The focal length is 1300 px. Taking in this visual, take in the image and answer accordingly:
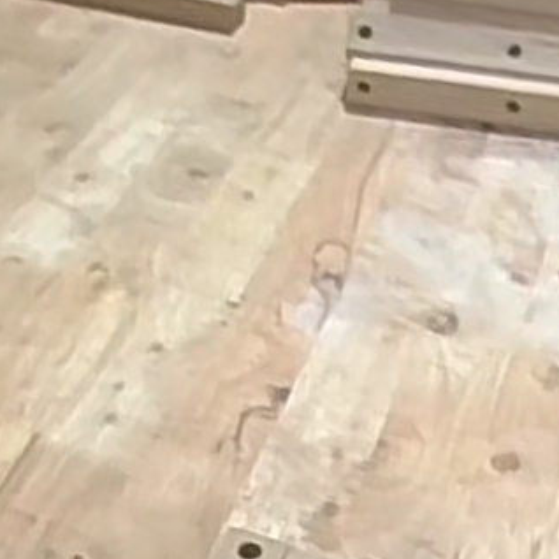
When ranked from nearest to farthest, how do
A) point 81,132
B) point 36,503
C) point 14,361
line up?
point 36,503 < point 14,361 < point 81,132

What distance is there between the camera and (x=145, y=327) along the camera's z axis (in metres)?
0.790

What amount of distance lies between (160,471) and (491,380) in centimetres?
21.3

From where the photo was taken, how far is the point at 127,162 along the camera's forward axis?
94.2cm

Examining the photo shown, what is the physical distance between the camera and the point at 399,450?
28.35 inches

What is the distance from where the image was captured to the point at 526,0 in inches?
41.22

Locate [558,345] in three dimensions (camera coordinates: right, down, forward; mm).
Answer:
(171, 41, 807)

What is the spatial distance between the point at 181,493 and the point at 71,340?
14.5 centimetres

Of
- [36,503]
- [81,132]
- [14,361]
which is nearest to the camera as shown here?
[36,503]

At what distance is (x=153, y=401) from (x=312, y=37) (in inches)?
18.94

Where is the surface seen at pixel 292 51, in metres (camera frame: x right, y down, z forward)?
(0.010, -0.188, 1.097)

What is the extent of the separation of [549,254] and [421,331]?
0.133 metres

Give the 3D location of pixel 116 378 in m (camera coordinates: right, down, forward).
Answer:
(-0.095, 0.058, 0.752)

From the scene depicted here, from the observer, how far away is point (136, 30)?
1.119 m

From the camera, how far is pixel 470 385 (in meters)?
0.774

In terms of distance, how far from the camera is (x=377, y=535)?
66.8 centimetres

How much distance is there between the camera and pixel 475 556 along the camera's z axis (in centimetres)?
66.2

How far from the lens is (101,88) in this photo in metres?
1.023

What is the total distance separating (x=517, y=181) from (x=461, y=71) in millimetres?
112

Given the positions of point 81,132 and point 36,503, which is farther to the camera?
point 81,132

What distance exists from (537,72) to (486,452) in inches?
15.32
